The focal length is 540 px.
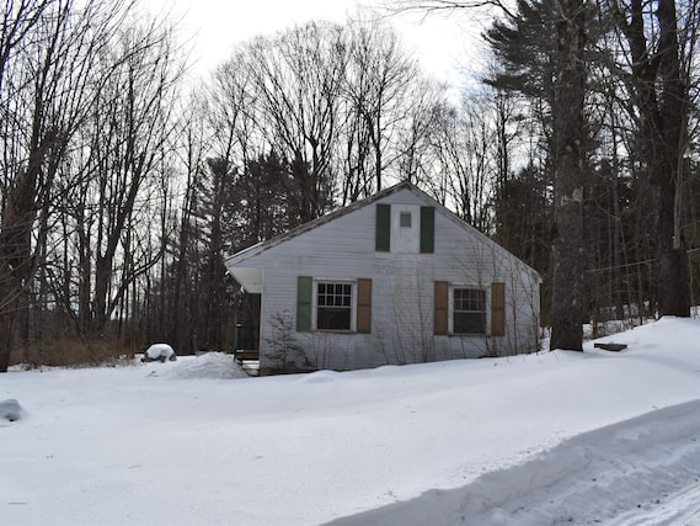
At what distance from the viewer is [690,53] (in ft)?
36.6

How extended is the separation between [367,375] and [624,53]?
8126 mm

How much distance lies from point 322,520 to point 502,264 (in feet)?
36.8

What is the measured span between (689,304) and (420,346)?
5.59 meters

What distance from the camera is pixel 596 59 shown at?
8917 mm

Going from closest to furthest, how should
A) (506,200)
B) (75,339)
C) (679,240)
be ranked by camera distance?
1. (679,240)
2. (75,339)
3. (506,200)

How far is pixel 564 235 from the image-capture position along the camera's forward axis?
28.3ft

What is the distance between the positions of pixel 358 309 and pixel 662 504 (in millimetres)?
9482

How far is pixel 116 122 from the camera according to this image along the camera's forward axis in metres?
15.6

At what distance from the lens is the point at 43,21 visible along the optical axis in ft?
20.1

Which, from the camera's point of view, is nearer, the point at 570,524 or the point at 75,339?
the point at 570,524

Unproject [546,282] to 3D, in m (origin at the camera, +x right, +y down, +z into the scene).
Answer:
(7.95, 0.80, 22.08)

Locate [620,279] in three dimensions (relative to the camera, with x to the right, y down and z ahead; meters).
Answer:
(11.65, 0.69, 23.58)

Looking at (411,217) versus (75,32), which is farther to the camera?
(411,217)

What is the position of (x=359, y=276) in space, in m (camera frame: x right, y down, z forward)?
(0.23, 0.32, 13.04)

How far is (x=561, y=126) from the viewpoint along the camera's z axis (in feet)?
28.6

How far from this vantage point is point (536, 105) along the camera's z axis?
2015 centimetres

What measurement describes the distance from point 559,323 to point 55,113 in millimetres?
7920

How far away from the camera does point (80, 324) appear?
1850 cm

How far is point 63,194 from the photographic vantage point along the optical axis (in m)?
7.33

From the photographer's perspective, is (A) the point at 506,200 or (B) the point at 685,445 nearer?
(B) the point at 685,445

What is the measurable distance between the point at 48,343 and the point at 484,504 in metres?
16.8

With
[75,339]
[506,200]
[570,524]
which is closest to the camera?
[570,524]
